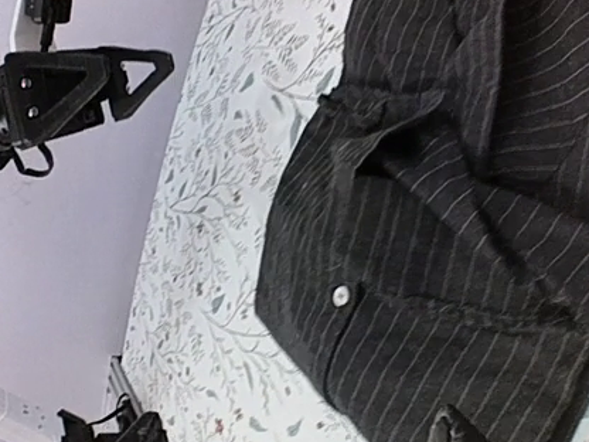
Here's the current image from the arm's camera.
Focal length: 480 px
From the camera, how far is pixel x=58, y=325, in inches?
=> 29.7 in.
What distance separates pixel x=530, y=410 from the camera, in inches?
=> 8.0 in or so.
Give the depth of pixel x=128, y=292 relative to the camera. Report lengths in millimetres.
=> That's 806 mm.
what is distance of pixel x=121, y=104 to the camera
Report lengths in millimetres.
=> That's 379 mm.
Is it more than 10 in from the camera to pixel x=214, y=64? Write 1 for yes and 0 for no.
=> 1
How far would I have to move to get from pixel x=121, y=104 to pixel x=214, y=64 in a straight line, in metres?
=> About 0.276 m.
